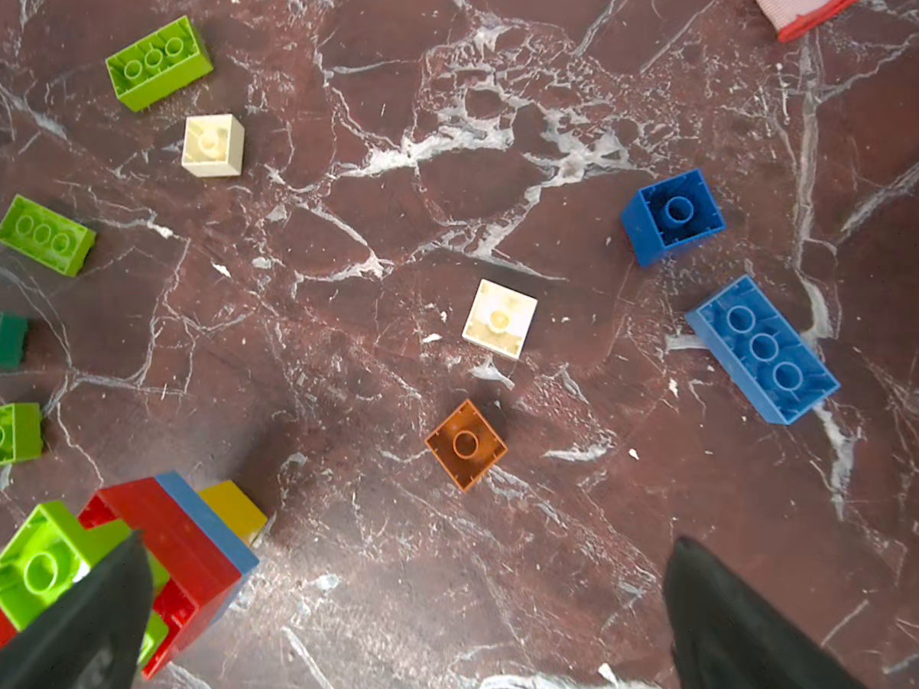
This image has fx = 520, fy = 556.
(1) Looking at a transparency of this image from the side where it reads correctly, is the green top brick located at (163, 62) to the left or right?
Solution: left
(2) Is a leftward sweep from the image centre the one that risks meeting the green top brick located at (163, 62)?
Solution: yes
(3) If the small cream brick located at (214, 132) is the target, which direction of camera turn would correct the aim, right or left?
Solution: left
